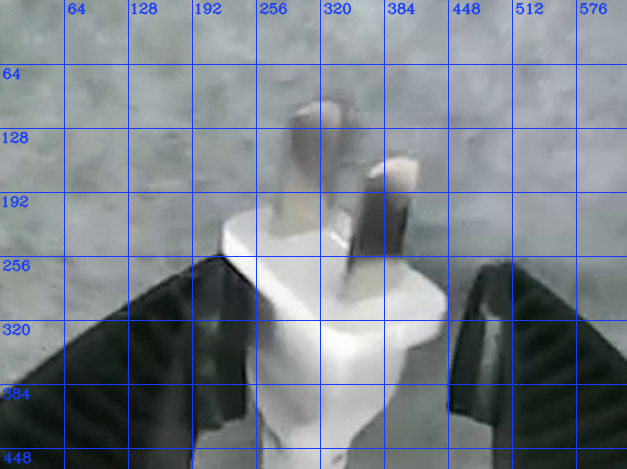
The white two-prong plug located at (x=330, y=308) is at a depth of 111 mm.
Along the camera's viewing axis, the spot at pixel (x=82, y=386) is 103 mm out.
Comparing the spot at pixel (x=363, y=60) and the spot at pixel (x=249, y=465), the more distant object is the spot at pixel (x=249, y=465).
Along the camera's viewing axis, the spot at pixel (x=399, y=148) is 119 mm out.
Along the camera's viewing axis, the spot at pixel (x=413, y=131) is 118 mm out.
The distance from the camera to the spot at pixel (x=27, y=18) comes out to 112 mm.
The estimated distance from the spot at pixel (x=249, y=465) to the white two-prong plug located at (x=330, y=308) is 40 mm.
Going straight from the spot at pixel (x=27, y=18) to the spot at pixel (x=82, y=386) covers 39 mm.
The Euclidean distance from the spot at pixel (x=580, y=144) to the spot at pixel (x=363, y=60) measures 26 mm.
